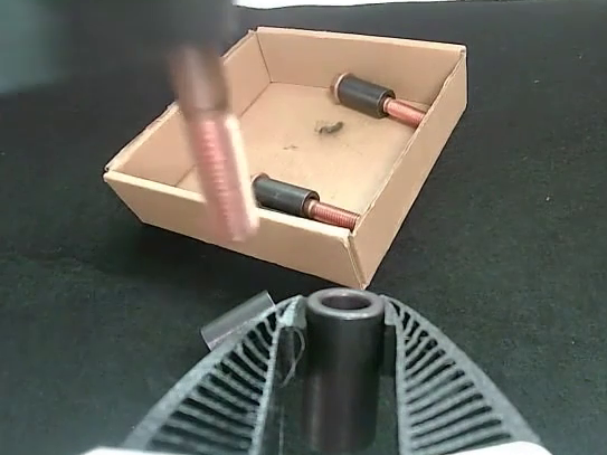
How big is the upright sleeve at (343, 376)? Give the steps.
Real size ≈ 4.1 cm
Opposite edges: (341, 453), (346, 289)
Apparent size = √((346 − 341)² + (453 − 289)²) = 164 px
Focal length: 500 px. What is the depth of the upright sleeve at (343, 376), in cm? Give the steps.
Distance from the camera = focal length × real size / apparent size = 500 × 4.1 / 164 = 12.5 cm
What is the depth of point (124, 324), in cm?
25.6
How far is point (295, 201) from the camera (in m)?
0.27
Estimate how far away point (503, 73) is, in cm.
34.7
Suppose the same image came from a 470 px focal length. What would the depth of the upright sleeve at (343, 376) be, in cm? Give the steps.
Distance from the camera = focal length × real size / apparent size = 470 × 4.1 / 164 = 11.7 cm
